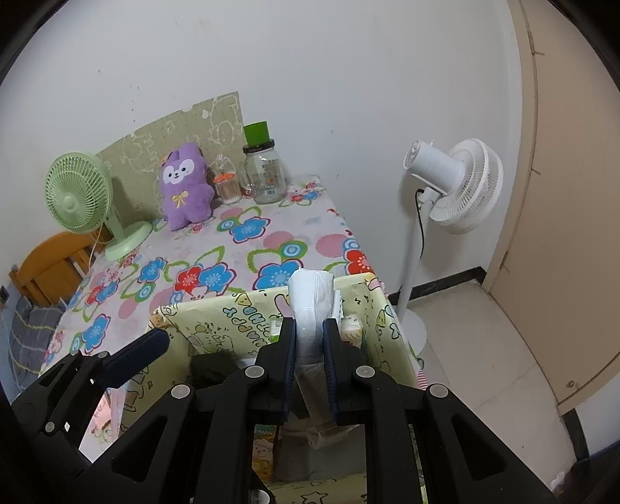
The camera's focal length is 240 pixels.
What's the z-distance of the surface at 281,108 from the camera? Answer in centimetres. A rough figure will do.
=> Estimated at 52 centimetres.
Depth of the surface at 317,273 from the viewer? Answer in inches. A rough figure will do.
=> Looks like 5 inches.
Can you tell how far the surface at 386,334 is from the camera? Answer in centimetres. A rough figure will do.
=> 14 centimetres or so.
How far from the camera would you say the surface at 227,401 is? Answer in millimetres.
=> 63 millimetres, roughly.
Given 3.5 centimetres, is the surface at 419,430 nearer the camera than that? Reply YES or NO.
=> NO
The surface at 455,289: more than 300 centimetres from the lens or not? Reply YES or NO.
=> NO
